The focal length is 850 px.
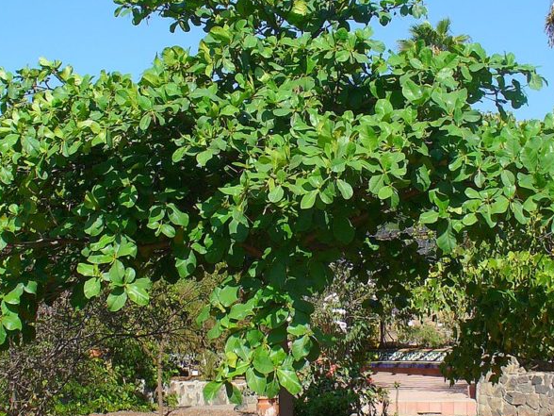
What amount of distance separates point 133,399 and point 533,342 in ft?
25.8

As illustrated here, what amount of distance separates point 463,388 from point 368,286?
7.95 m

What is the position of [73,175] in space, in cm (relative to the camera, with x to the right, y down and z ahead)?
(-166, -26, 694)

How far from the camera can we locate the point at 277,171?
547 cm

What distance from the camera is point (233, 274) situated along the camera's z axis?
23.3 ft

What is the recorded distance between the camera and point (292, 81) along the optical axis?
20.9 ft

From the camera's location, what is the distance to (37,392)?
9.75m

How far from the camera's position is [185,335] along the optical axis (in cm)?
1234

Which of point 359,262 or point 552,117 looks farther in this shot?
point 359,262

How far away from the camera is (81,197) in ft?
23.7

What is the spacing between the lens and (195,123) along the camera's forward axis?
6.16 metres

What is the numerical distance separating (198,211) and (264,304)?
56.6 inches

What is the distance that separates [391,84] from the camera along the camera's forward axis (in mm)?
6780

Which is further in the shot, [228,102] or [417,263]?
[417,263]

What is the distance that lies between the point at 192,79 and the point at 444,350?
1859cm

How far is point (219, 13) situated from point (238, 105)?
1.62 meters

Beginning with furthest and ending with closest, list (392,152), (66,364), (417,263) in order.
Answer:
(66,364) → (417,263) → (392,152)

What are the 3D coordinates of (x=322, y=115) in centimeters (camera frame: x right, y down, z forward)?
(34, -70, 635)

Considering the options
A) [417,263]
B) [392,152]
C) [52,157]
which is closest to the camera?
[392,152]

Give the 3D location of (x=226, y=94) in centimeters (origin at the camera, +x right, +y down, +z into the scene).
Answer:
(-39, -87, 653)

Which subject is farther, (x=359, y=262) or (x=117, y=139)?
(x=359, y=262)

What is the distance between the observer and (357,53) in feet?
21.0

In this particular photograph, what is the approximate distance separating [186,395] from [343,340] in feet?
18.6
